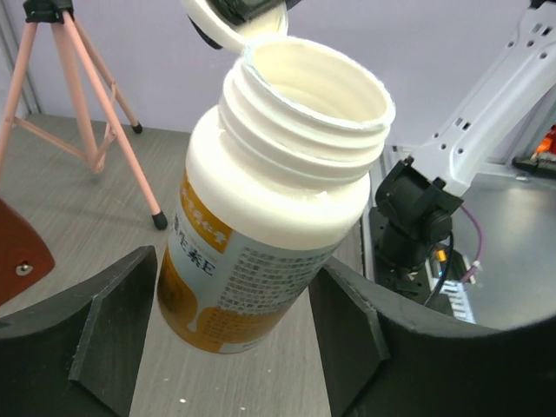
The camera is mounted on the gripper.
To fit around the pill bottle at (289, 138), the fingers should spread 44 mm.
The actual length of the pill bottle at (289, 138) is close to 97 mm.
